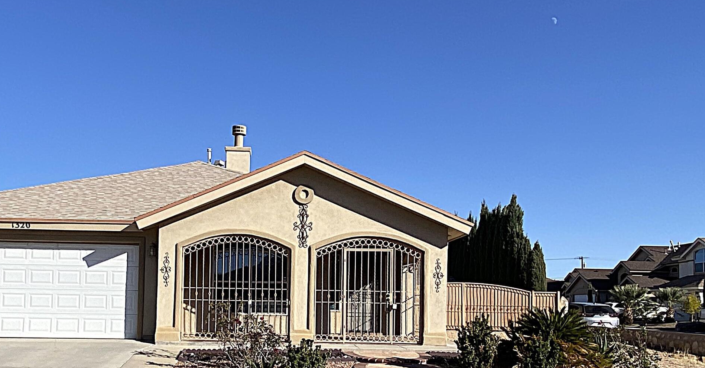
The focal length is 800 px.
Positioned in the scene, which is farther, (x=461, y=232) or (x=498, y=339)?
(x=461, y=232)

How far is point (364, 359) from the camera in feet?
49.7

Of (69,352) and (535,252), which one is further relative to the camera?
(535,252)

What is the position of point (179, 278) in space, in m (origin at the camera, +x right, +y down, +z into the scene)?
(-3.75, 2.06, 17.12)

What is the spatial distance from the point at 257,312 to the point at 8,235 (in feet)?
19.3

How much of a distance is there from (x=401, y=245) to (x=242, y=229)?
11.6 ft

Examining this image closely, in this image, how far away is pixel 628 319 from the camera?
4093cm

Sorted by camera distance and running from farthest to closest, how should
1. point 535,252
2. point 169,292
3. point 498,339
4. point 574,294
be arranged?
point 574,294
point 535,252
point 169,292
point 498,339

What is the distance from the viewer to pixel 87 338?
1759cm

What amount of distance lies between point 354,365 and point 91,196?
8.91 meters

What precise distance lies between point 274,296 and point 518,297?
981 centimetres

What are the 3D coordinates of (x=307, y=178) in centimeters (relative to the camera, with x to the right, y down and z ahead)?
(-101, -12, 1762)

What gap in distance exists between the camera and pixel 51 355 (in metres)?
14.9

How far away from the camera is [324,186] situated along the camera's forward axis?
58.0ft

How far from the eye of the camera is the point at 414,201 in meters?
17.5

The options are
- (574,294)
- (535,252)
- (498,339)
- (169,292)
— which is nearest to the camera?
(498,339)

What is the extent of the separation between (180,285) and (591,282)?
62.0 m

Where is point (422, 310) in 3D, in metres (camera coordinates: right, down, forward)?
(1.51, 2.77, 17.77)

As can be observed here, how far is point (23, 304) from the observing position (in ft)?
57.2

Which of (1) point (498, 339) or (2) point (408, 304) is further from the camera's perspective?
(2) point (408, 304)

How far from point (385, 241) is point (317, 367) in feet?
22.4

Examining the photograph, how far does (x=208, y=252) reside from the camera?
59.9 feet

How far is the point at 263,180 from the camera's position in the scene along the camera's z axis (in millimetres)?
17290
